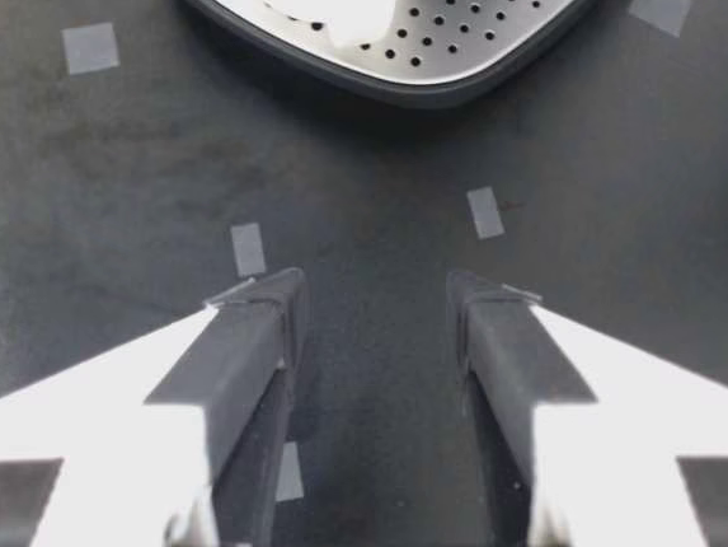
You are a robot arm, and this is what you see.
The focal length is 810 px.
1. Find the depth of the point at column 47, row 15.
about 316 millimetres
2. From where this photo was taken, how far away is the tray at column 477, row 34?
about 287 millimetres
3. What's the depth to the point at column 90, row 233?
about 296 millimetres
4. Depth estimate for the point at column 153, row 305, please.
about 291 millimetres
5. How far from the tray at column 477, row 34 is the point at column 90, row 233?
about 156 millimetres
